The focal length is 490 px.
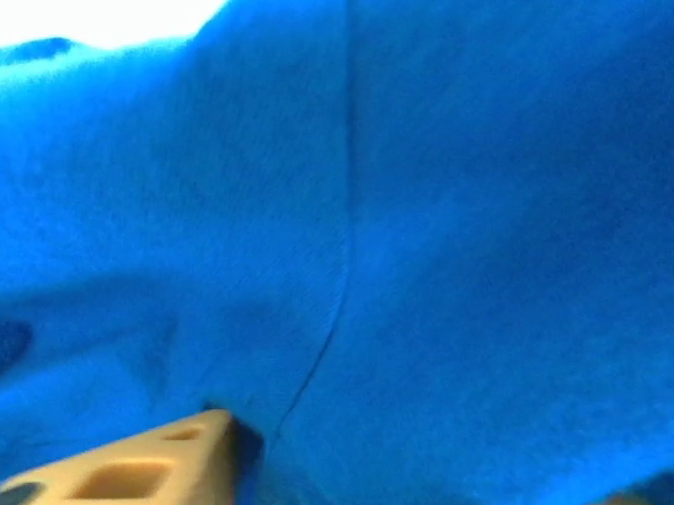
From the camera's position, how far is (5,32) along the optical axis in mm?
220

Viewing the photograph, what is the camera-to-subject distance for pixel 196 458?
71 mm

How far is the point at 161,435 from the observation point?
3.09 inches

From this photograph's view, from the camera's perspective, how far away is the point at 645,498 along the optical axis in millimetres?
61

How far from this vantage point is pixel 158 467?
7.1 cm

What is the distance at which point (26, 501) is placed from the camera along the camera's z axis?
0.196 ft

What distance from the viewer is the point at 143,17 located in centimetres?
26.5

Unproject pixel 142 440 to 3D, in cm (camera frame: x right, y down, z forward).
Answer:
(-3.1, 3.0, 7.7)

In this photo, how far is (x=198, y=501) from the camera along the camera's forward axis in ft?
0.220

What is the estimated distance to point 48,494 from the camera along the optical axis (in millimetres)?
61
